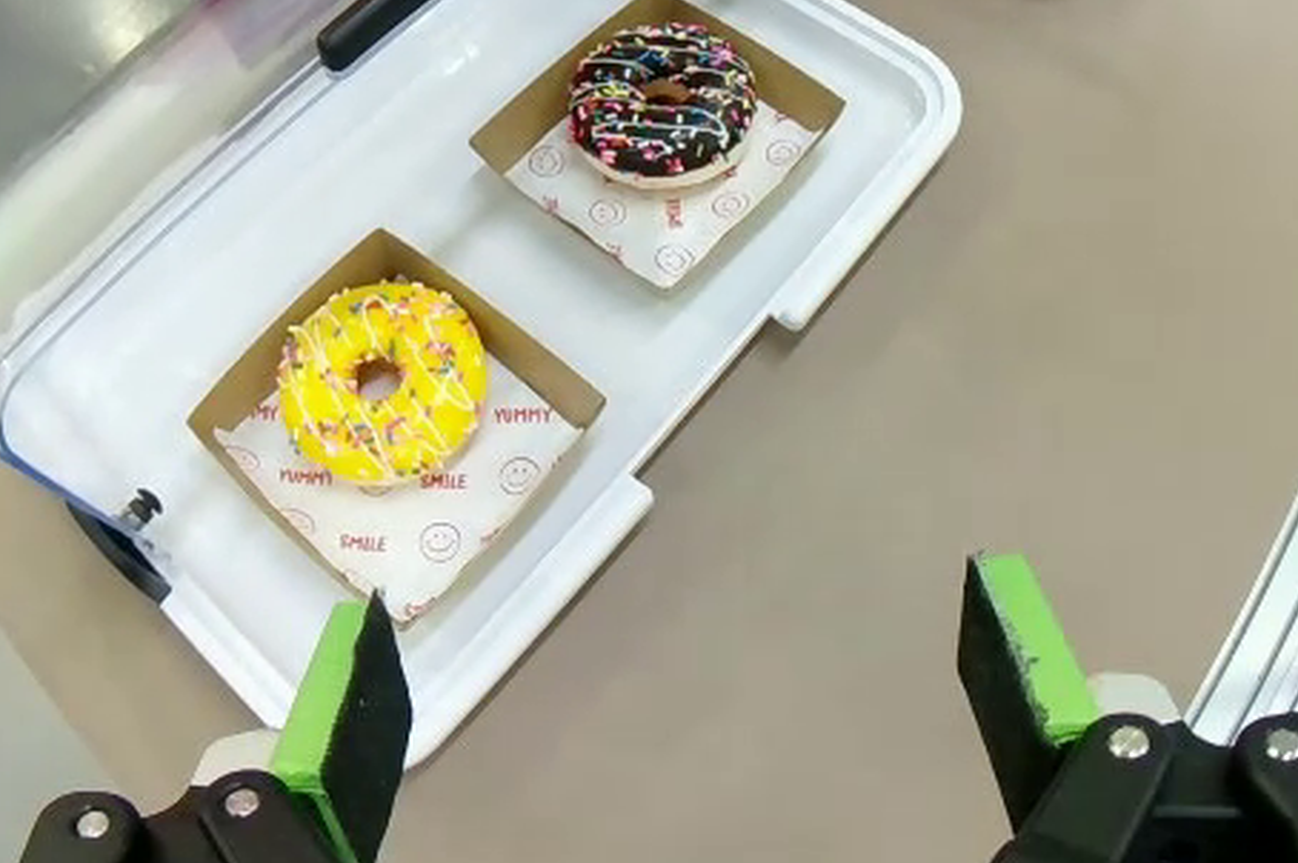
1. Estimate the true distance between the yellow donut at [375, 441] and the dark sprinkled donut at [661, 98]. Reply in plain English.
A straight line from the yellow donut at [375, 441] to the dark sprinkled donut at [661, 98] would be 21.2 cm long.
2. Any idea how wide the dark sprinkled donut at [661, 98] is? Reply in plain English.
The width across the dark sprinkled donut at [661, 98] works out to 9.1 cm.
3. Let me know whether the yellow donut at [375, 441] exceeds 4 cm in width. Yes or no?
Yes
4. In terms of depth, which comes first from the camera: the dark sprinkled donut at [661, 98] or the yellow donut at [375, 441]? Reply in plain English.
Of the yellow donut at [375, 441] and the dark sprinkled donut at [661, 98], the one nearer the lens is the yellow donut.
